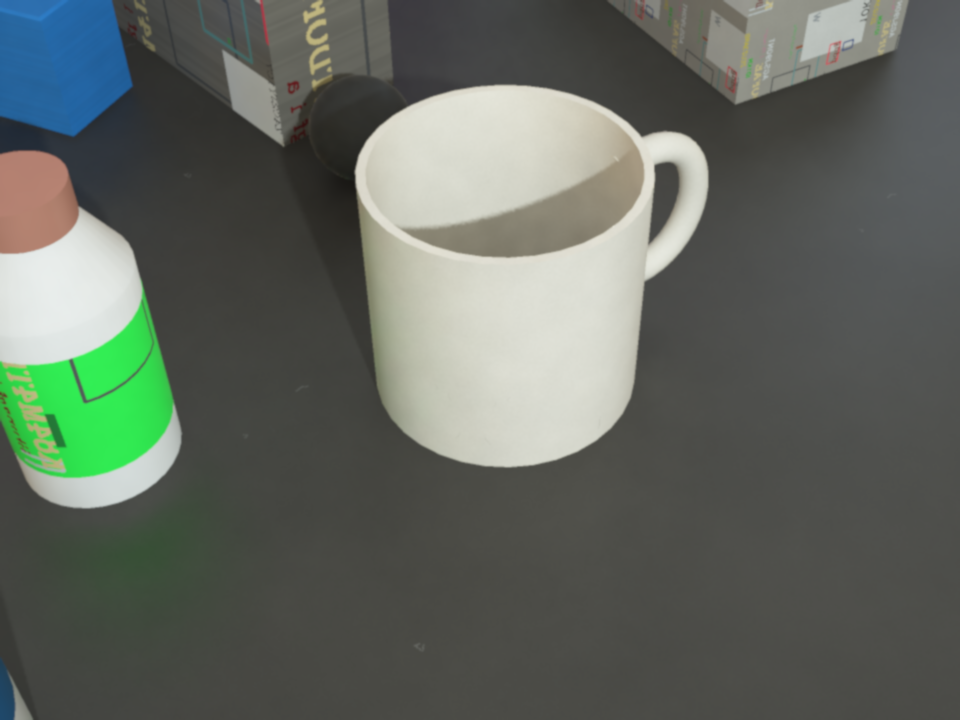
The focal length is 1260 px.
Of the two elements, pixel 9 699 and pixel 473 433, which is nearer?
pixel 9 699

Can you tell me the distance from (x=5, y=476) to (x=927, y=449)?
0.305 m

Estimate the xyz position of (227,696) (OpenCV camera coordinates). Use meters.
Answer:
(-0.071, 0.095, 0.357)

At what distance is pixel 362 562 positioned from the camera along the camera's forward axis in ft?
1.276

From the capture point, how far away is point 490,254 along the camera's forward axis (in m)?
0.465

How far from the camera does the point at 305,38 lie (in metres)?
0.520

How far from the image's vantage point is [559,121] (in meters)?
0.420

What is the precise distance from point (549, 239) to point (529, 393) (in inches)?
3.34

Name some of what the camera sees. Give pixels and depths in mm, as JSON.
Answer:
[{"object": "bottle", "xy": [76, 346], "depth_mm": 360}]

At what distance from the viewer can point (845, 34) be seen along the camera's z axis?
1.863 ft

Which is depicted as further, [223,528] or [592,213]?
[592,213]

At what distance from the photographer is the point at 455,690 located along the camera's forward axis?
357 mm

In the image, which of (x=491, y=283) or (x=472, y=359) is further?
(x=472, y=359)

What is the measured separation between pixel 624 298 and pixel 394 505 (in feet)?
0.324

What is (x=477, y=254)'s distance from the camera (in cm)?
46.4

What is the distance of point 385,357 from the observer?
1.348ft

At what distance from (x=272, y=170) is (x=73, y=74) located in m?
0.096

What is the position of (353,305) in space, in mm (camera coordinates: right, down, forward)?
(-47, -20, 472)
